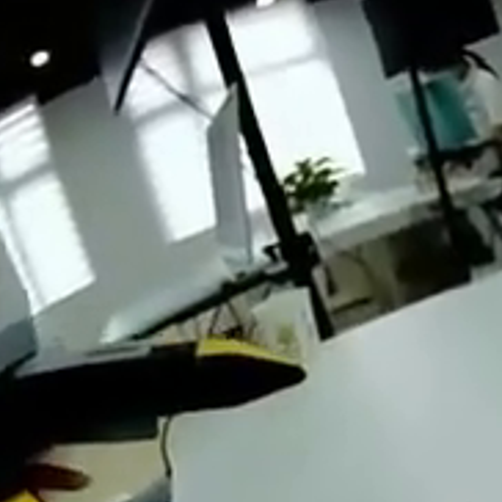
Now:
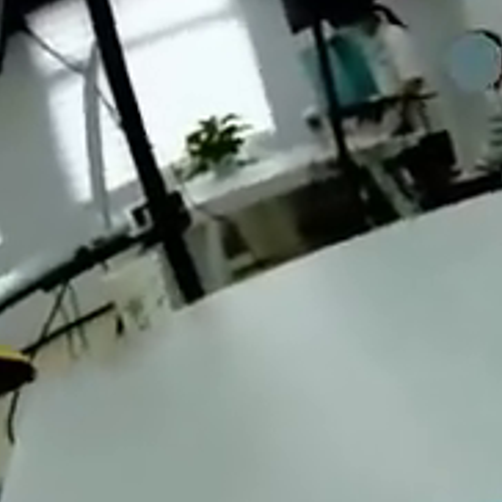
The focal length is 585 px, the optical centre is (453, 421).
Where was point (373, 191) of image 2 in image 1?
[465, 233]
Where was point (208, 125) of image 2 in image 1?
[303, 167]
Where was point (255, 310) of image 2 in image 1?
[400, 342]
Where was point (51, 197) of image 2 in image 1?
[144, 236]
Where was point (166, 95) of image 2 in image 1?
hidden
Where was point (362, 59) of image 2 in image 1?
[457, 103]
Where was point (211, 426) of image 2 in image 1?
[387, 441]
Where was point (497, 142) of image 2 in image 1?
out of view
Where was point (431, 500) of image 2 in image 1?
out of view
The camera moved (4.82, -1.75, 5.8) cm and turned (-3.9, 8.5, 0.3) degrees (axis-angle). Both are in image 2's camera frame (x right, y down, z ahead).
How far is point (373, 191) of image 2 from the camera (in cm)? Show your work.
Same point in image 1: (465, 233)
Lens distortion: too large to triangulate
Estimated depth ≈ 226.5 cm
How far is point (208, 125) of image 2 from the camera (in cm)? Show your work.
Same point in image 1: (303, 167)
Lens distortion: too large to triangulate
Estimated depth ≈ 255.7 cm
